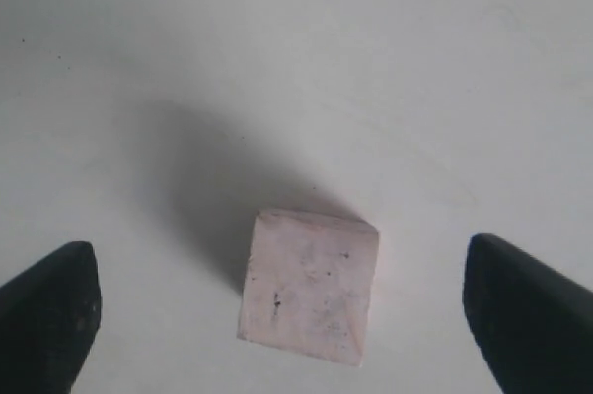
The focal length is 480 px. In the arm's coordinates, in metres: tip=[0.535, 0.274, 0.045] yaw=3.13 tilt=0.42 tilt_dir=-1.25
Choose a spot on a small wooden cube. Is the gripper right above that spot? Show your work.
Small wooden cube: at (311, 268)
Where the gripper would land: (294, 248)
Gap right in the image ≈ 0.006 m
Gap up in the image ≈ -0.006 m
Image right, in the arm's axes = (cos(yaw), sin(yaw)) = (cos(3.13), sin(3.13)) = (-1.000, 0.012)
Image up, in the arm's axes = (-sin(yaw), cos(yaw)) = (-0.012, -1.000)
Move = gap right × image right + gap up × image up = 0.006 × (-1.000, 0.012) + (-0.006) × (-0.012, -1.000) = (-0.006, 0.006) m
Goal = tip + move = (0.535, 0.274) + (-0.006, 0.006) = (0.529, 0.280) m
Distance to move = √((-0.006)² + 0.006²) = 0.008 m
Lined up (within 0.02 m)? 0.008 < 0.02, so yes
